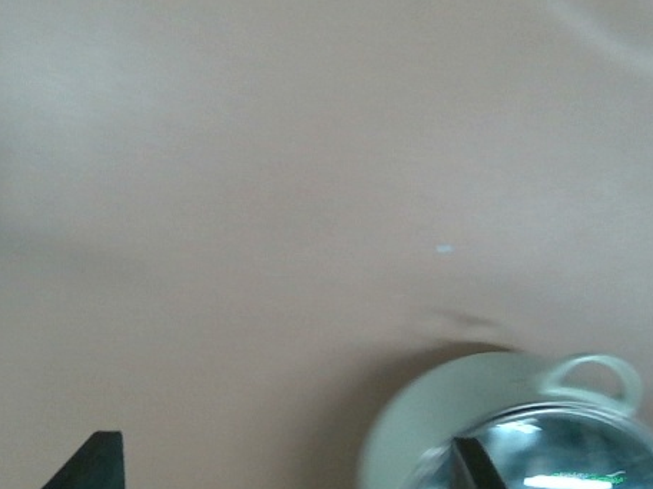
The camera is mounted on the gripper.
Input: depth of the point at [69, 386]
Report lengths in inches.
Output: 20.1 inches.
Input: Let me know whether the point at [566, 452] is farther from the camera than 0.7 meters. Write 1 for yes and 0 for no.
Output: 0
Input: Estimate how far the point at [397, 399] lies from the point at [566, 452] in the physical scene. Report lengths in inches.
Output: Roughly 5.7 inches.
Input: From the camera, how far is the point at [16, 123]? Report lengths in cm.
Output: About 48.5 centimeters from the camera.
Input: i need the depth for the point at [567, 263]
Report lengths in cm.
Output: Maybe 53.1 centimeters.
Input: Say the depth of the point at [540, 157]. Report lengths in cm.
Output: Roughly 51.8 centimeters.
